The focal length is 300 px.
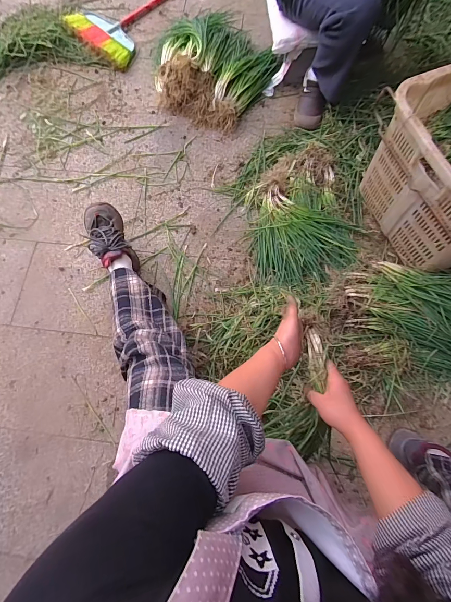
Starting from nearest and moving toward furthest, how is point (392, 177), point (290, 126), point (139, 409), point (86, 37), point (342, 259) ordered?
point (139, 409) → point (392, 177) → point (342, 259) → point (290, 126) → point (86, 37)

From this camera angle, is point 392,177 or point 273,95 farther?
point 273,95

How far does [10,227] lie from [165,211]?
581mm

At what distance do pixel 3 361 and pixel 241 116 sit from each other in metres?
1.214

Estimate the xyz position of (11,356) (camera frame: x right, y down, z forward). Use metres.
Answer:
(-0.695, 0.180, 0.992)

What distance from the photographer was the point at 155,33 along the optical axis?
4.320 feet

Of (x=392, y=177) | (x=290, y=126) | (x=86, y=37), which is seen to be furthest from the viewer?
(x=86, y=37)

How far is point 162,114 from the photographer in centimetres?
121.8

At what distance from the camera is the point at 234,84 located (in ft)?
3.716

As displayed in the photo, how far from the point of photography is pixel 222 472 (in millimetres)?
289

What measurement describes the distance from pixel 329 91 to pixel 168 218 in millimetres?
670

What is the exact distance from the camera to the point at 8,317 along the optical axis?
102.9 centimetres

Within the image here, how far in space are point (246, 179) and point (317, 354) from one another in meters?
0.783

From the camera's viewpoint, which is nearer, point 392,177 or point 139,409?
point 139,409

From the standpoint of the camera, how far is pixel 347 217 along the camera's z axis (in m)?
1.022

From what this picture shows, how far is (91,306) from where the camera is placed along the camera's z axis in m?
1.017

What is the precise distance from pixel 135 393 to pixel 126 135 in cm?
105.2

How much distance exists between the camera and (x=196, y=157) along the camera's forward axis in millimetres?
1152

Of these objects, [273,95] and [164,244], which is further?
[273,95]

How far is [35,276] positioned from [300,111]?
112.1 centimetres

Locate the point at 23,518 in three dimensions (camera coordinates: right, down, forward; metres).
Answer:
(-0.570, 0.613, 0.859)

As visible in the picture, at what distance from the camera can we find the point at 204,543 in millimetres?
202

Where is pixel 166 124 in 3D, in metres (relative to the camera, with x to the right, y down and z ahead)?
(-0.232, -0.695, 1.205)
